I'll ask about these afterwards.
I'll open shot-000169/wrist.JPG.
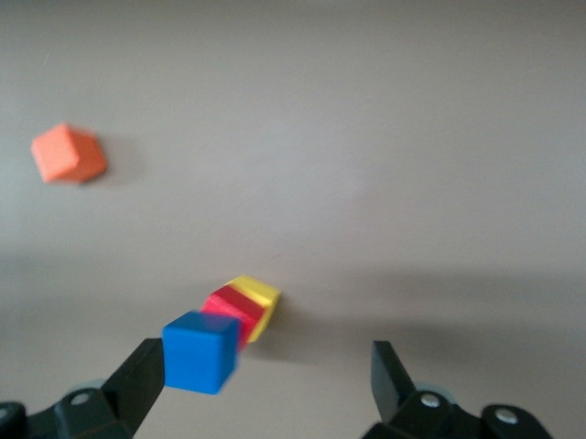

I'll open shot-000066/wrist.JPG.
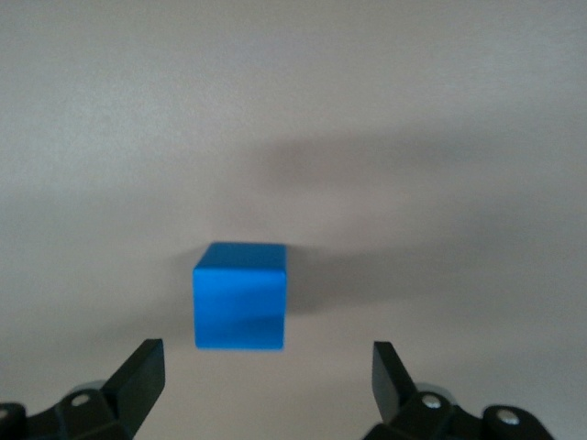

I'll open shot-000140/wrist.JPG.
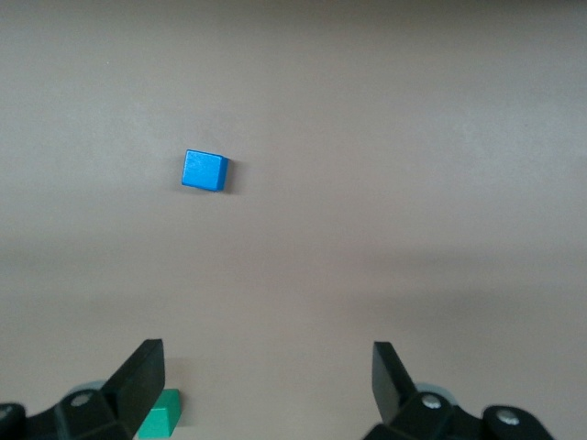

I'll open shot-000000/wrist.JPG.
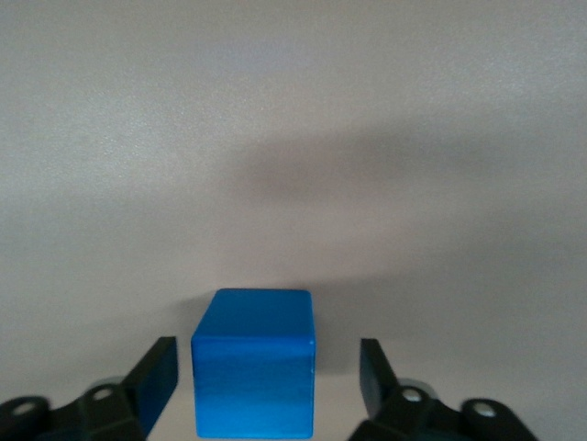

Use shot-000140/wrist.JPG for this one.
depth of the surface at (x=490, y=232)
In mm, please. 540
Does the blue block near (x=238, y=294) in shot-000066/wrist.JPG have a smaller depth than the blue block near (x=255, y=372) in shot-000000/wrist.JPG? No.
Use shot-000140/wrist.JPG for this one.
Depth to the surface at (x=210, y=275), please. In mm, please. 545
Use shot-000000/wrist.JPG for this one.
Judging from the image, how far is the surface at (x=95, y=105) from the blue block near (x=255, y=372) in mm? 139
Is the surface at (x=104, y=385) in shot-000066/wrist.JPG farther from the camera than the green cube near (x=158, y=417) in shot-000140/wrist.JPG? No.
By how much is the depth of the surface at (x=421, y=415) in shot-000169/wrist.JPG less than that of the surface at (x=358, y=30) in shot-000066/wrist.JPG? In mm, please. 102
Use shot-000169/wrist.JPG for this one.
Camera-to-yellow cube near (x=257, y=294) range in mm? 369
